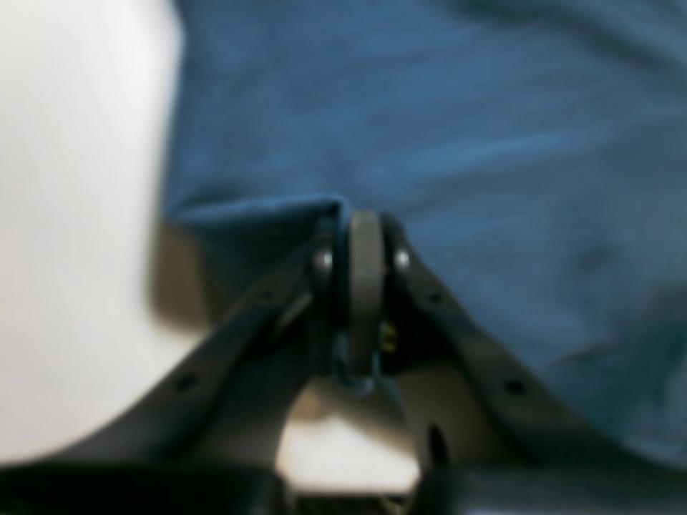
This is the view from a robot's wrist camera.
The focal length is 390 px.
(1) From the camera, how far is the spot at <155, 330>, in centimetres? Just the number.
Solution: 16.6
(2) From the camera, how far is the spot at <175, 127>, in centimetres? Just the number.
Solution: 16.8
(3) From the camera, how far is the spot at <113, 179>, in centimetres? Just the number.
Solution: 15.9
